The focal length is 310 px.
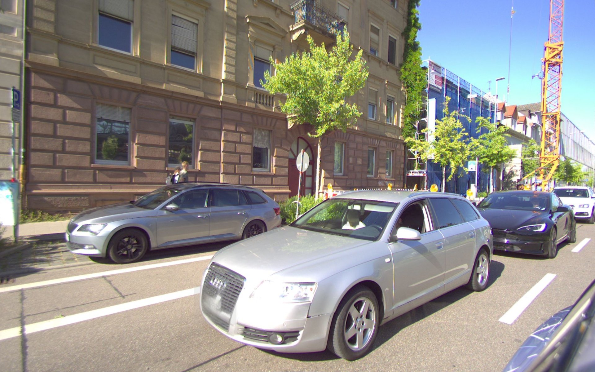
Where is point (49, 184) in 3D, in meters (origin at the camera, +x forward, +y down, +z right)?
(9.03, 0.07, -7.17)

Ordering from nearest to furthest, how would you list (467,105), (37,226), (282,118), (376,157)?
(37,226)
(282,118)
(376,157)
(467,105)

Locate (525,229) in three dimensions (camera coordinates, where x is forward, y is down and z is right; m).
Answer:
(6.47, 0.95, 4.88)

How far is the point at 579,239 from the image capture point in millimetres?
8781

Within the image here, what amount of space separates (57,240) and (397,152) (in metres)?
19.6

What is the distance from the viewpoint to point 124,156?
34.7 ft

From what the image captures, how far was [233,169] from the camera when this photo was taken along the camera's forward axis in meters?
13.0

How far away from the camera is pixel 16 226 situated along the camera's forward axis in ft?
25.9

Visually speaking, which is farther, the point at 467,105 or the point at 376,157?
the point at 467,105

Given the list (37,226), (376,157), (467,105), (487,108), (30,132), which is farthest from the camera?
(487,108)

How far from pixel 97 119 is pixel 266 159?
708 centimetres

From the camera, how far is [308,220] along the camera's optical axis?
176 inches

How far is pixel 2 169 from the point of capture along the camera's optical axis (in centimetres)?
843

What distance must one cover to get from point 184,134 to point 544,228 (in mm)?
11266

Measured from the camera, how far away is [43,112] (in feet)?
29.2

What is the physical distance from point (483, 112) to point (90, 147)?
3042 cm

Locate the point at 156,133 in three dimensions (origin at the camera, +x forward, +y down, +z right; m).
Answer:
(10.95, -1.69, -4.90)

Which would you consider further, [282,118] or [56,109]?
[282,118]

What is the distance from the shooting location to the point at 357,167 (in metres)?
18.5

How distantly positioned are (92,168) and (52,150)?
3.59ft

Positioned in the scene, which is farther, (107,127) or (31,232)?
(107,127)

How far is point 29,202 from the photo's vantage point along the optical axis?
8.73 meters

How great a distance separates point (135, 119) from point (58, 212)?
3616mm
